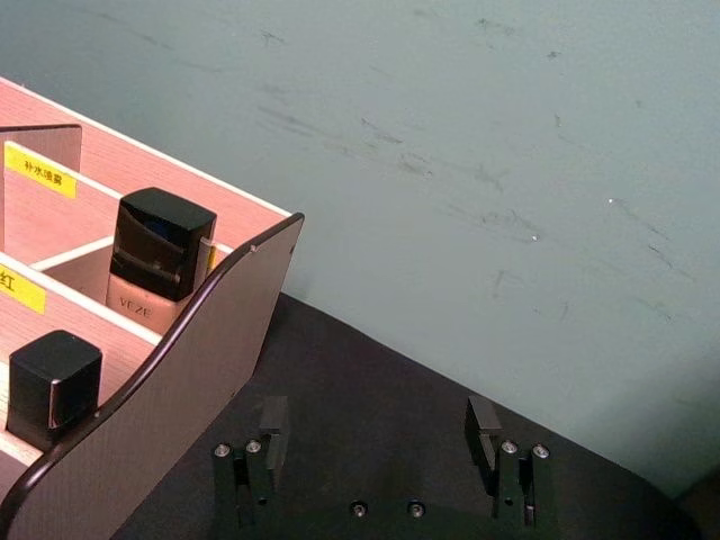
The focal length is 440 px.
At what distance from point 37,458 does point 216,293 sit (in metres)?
0.09

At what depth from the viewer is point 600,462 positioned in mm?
402

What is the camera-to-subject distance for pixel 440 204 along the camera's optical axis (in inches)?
15.31

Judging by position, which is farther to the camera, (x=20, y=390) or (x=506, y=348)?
(x=506, y=348)

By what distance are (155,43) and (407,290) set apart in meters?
0.34

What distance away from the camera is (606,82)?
0.32 metres

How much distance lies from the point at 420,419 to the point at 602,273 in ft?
0.64

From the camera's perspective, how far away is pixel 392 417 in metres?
0.35

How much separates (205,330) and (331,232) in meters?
0.24

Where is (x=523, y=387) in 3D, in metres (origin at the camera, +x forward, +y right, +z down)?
(0.423, 0.160, 0.113)

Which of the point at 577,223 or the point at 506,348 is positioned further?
the point at 506,348

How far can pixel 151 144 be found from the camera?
458 millimetres

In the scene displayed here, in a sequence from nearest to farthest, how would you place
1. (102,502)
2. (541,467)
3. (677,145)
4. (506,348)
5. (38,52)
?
(541,467)
(102,502)
(677,145)
(506,348)
(38,52)

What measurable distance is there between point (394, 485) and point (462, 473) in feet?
0.20

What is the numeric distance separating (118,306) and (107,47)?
0.35 metres

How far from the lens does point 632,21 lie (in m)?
0.31

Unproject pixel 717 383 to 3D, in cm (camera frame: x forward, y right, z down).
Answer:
(36.9, 30.3, 9.5)

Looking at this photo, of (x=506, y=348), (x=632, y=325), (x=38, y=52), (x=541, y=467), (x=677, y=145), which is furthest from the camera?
(x=38, y=52)

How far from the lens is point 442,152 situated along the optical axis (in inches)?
14.71

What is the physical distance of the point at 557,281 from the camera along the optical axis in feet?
1.25

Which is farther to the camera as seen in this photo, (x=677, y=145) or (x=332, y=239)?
(x=332, y=239)

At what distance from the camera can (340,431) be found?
1.045ft

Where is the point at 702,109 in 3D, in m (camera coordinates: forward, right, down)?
(0.311, 0.244, -0.114)
